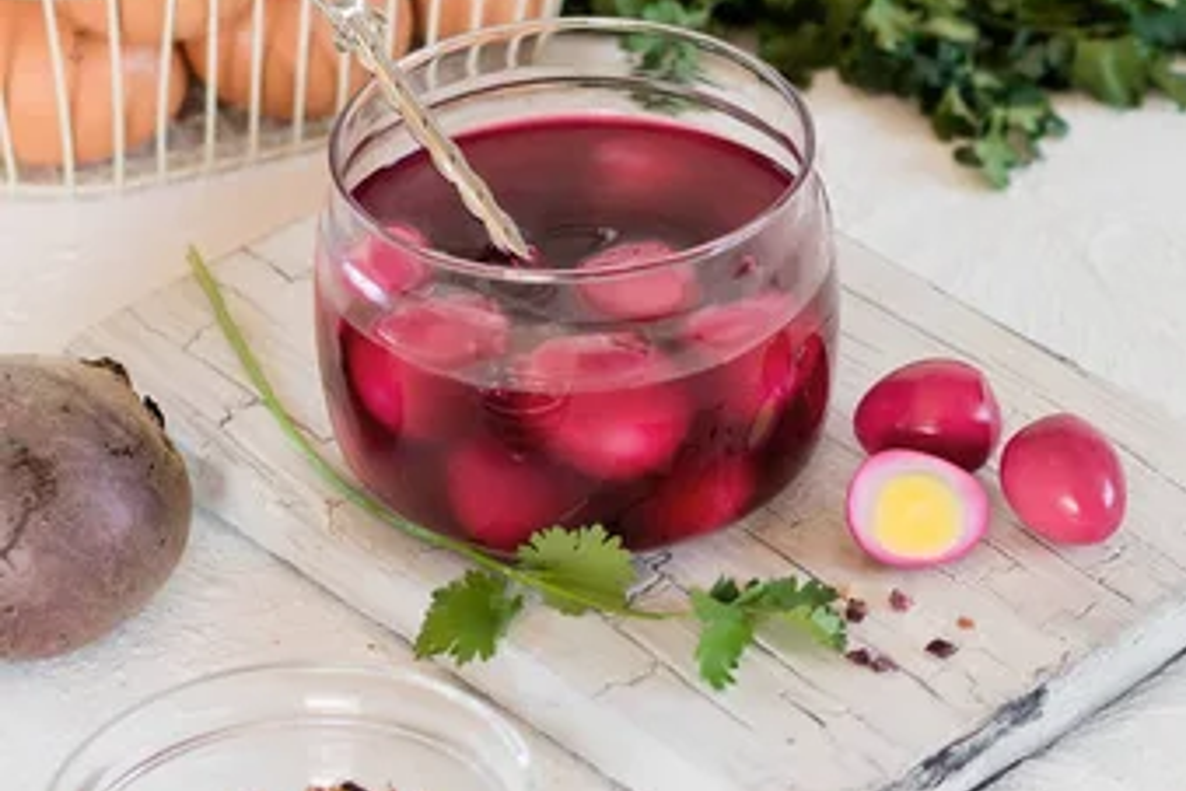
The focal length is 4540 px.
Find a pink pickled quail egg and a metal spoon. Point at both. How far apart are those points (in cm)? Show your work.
Pink pickled quail egg: at (425, 362), depth ≈ 94.3 cm
Metal spoon: at (369, 36), depth ≈ 95.9 cm
Gap across the image ≈ 7.0 cm
Depth gap = 95.9 − 94.3 = 1.6 cm
Total distance = √(gap across the image² + depth gap²) = √(7.0² + 1.6²) = 7.2 cm
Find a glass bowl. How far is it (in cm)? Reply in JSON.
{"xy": [603, 306], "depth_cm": 93.3}
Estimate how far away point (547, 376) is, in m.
0.94
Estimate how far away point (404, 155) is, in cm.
99.0
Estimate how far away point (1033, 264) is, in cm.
112.4
